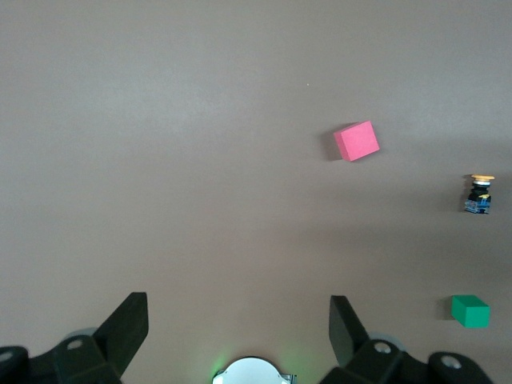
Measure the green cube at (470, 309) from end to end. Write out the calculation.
True size ≈ 6.8 cm
Opposite edges: (470, 295), (470, 327)
Size in the image = 327 - 295 = 32 px
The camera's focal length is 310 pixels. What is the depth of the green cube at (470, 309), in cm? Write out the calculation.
Distance from the camera = focal length · true size / size in the image = 310 · 6.8 / 32 = 65.9 cm
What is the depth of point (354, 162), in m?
0.655
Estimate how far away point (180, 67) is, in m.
0.629
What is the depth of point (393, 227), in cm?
67.8
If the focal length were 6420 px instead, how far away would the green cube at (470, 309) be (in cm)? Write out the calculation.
Distance from the camera = focal length · true size / size in the image = 6420 · 6.8 / 32 = 1364.2 cm
